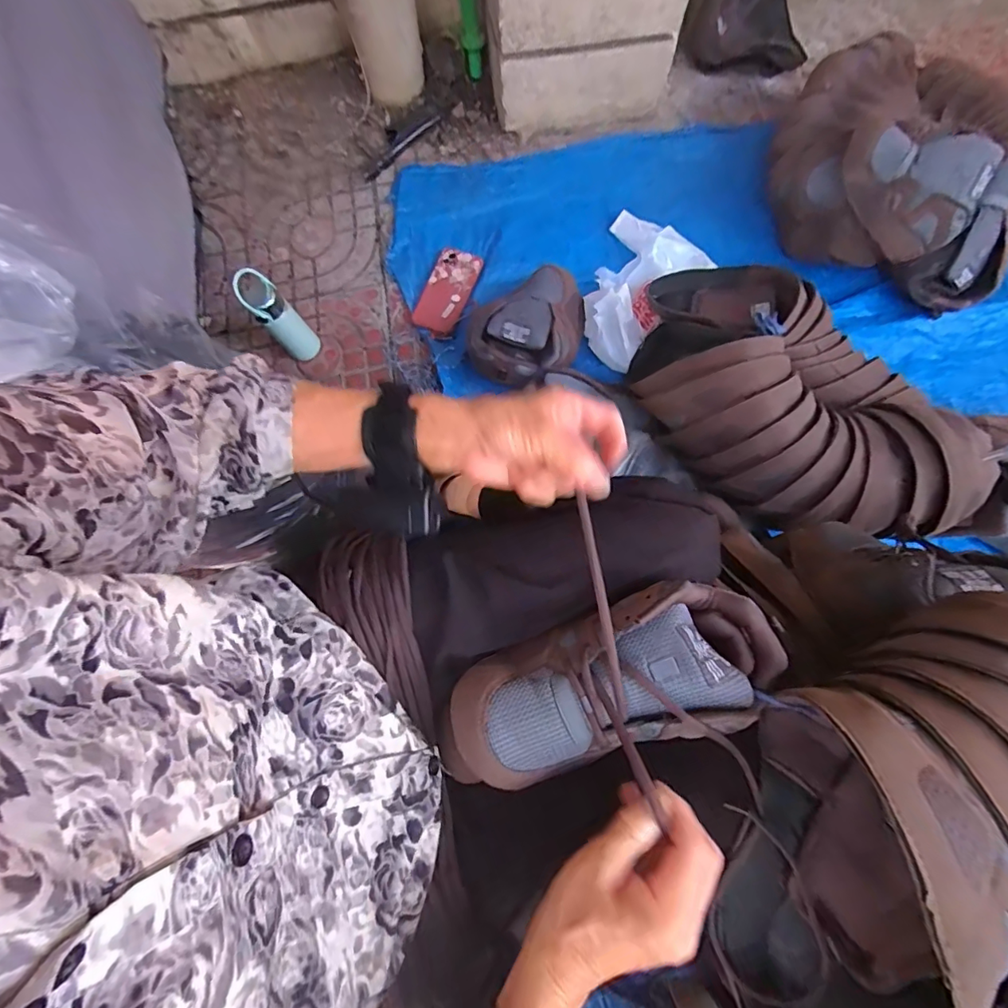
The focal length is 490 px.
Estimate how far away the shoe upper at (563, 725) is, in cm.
34.4
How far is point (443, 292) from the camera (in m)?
0.874
